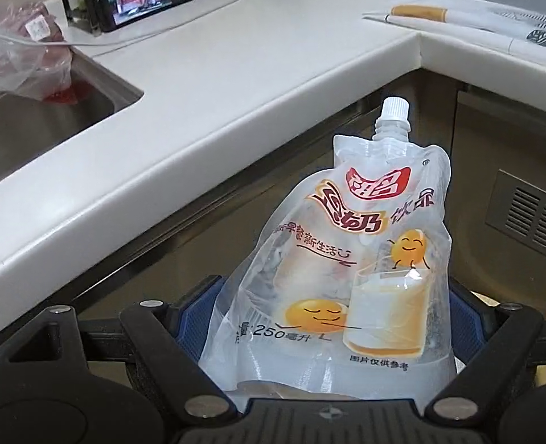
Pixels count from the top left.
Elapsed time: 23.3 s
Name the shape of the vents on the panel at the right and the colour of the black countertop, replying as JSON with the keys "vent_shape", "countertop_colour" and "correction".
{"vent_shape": "horizontal slots", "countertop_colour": "white", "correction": "The countertop is white, not black."}
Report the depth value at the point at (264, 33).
41cm
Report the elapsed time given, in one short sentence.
The elapsed time is 23.3 s.
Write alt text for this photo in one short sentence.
A gripper holds a translucent spouted pouch with red and orange printing beside a white counter.
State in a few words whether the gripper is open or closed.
Closed around a pouch
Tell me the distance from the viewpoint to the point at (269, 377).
12cm
